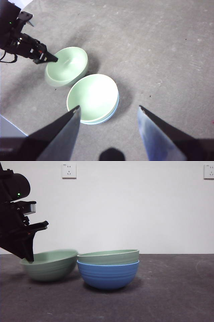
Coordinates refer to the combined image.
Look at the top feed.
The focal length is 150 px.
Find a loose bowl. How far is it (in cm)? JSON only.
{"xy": [66, 70], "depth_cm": 52.7}
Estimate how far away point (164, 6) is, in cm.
59.8
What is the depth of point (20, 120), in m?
0.464
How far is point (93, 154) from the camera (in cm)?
37.7
